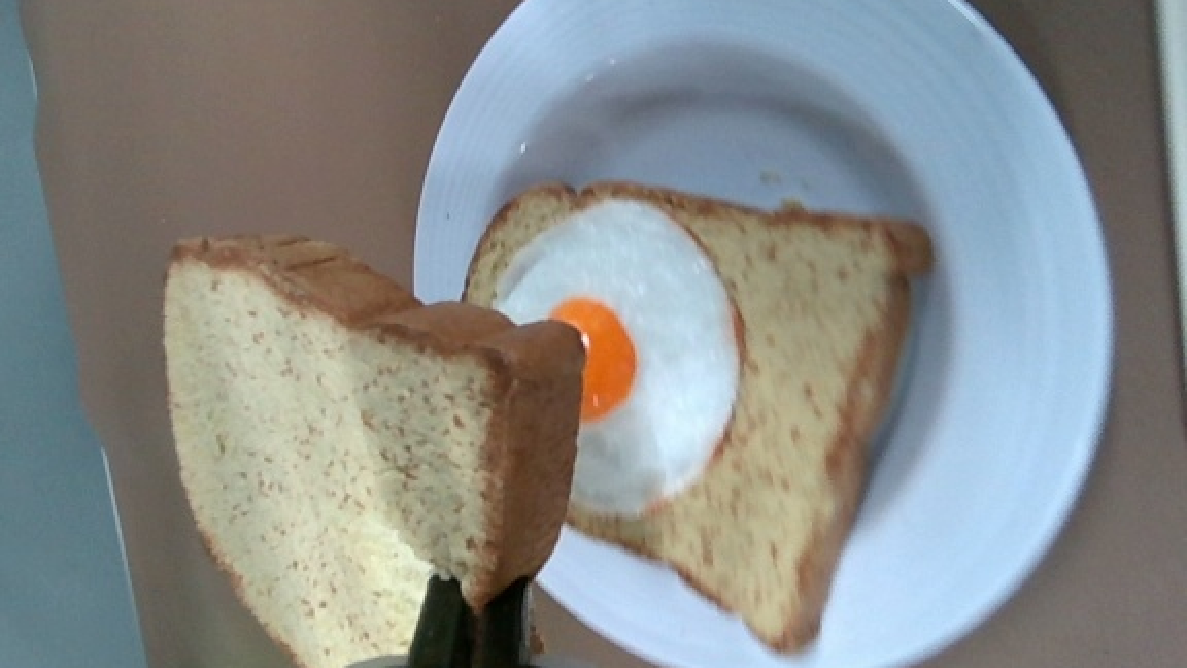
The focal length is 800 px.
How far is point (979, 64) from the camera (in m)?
0.175
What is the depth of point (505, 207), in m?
0.271
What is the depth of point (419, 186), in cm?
35.0
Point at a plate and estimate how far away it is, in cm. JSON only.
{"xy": [763, 60], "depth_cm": 21.5}
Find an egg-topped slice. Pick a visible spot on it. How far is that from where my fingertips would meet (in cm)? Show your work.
Where the fingertips would meet: at (479, 617), depth ≈ 16.4 cm
Egg-topped slice: at (617, 271), depth ≈ 23.3 cm
Ahead = object depth - fingertip depth = 23.3 - 16.4 = 6.9 cm
Right of the fingertips ≈ 3.6 cm
Down from the fingertips ≈ -7.6 cm
Distance = √(ahead² + right² + down²) = √(6.9² + 3.6² + (-7.6)²) = 10.9 cm
